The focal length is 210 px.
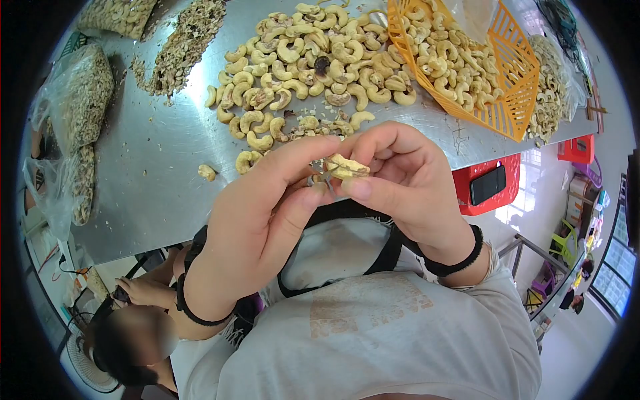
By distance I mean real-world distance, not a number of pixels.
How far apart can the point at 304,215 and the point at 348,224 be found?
213 millimetres

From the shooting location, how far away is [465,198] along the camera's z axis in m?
0.494

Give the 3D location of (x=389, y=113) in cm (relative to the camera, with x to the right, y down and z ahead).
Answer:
(6.4, -9.4, 20.0)

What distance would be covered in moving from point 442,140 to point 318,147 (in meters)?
0.186

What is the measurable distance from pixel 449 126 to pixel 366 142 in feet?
0.550

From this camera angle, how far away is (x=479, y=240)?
0.566 ft

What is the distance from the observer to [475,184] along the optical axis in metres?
0.456

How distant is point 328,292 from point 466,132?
0.862 feet

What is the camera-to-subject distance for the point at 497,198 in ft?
1.655

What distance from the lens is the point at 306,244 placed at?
0.302 metres

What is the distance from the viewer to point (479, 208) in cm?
50.3

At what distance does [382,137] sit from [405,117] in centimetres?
11.5

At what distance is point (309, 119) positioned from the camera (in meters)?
0.188

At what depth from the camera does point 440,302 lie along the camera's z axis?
0.511 feet

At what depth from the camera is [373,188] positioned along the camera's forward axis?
11.1 centimetres

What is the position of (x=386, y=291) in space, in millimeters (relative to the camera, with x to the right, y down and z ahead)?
(58, 92, 188)

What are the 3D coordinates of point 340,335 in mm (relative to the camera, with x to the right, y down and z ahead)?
(9, 111, 144)
